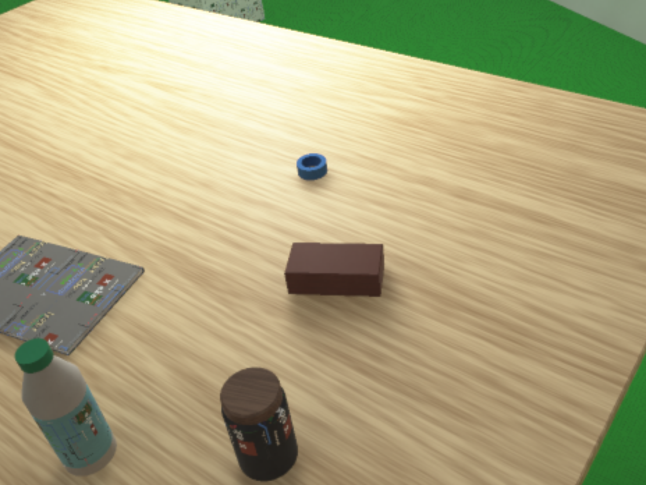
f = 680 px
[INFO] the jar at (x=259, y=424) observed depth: 24.3 in
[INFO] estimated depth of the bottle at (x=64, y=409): 25.2 in
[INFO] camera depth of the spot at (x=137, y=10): 66.6 in
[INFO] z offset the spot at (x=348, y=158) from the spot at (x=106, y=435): 15.3 in
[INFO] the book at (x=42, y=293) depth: 35.9 in
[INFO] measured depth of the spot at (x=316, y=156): 42.2 in
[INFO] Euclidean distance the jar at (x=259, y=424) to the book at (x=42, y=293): 17.4 in
